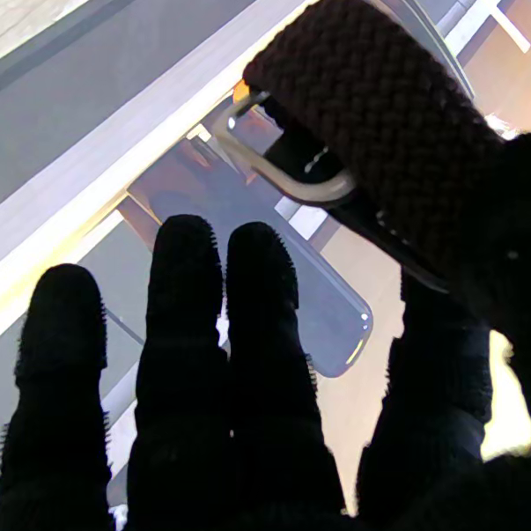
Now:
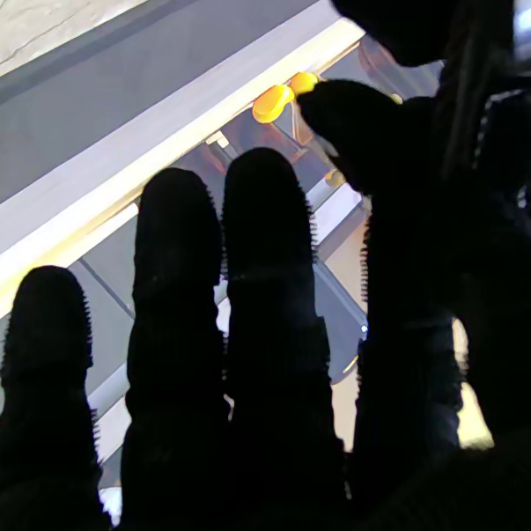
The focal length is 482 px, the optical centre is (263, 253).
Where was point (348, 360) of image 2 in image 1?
[350, 351]
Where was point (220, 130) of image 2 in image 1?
[201, 123]
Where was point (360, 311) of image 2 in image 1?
[359, 299]
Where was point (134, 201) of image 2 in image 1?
[116, 207]
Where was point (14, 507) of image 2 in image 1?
on the gripper
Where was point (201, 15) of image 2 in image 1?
out of view
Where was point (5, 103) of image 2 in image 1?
out of view
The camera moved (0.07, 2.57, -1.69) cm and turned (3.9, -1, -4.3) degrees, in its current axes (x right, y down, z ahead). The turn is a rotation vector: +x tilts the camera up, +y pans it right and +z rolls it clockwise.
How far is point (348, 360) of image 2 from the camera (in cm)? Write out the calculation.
In image 1: (350, 351)
Lens distortion: small
Without the rotation = (350, 351) rotated by (-3.9, 1, 4.3) degrees = (351, 393)
Disparity in y = 393 - 360 = 33 px
Pixels from centre = 393 - 253 = 140 px
Depth = (focal length * move down - pixels from centre * move ahead) / disparity = (482 * 2.57 - 140 * (-1.69)) / 33 = (1238.74 - (-236.6)) / 33 = 1475.34 / 33 = 44.7 cm
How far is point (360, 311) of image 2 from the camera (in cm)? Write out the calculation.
In image 1: (359, 299)
Lens distortion: small
Without the rotation = (359, 299) rotated by (-3.9, 1, 4.3) degrees = (364, 340)
Disparity in y = 340 - 311 = 29 px
Pixels from centre = 340 - 253 = 87 px
Depth = (focal length * move down - pixels from centre * move ahead) / disparity = (482 * 2.57 - 87 * (-1.69)) / 29 = (1238.74 - (-147.03)) / 29 = 1385.77 / 29 = 47.8 cm
